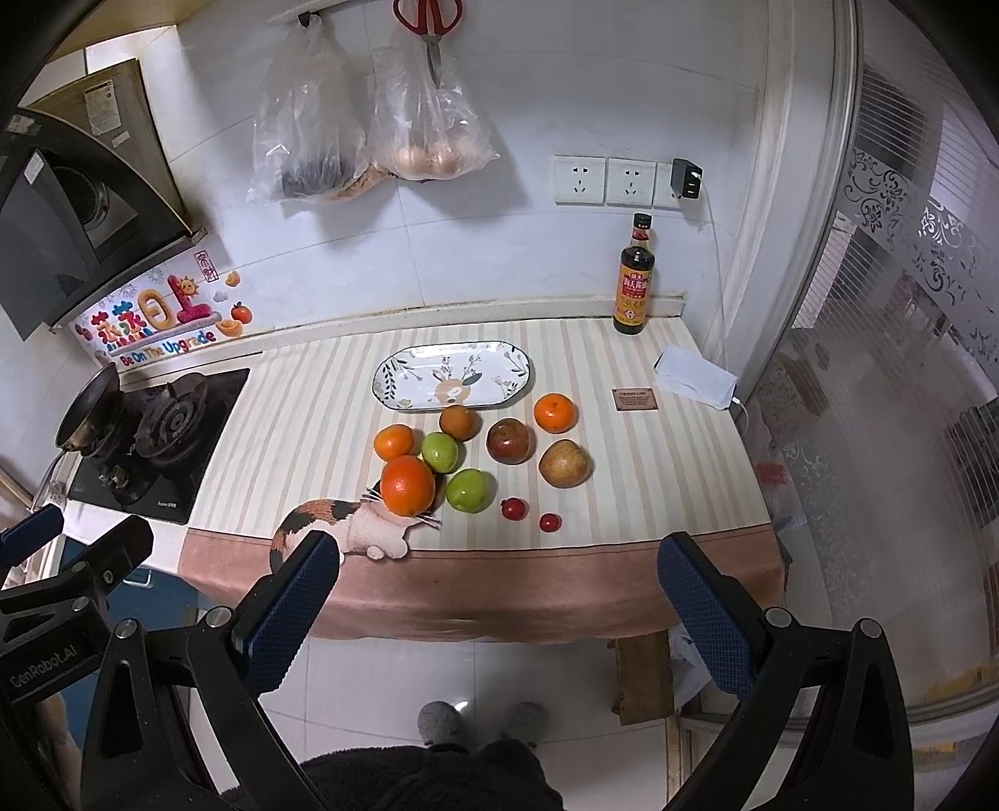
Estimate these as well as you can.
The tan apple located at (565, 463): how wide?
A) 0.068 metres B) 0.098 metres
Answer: A
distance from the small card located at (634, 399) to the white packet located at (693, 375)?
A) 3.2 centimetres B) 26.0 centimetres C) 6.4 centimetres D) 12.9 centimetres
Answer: D
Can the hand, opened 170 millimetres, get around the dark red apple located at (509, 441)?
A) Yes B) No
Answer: A
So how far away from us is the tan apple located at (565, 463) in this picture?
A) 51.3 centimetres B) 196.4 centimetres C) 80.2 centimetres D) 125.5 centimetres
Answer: A
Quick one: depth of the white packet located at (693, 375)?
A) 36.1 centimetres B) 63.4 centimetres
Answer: B
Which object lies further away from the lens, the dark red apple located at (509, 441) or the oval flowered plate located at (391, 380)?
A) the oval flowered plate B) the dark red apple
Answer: A
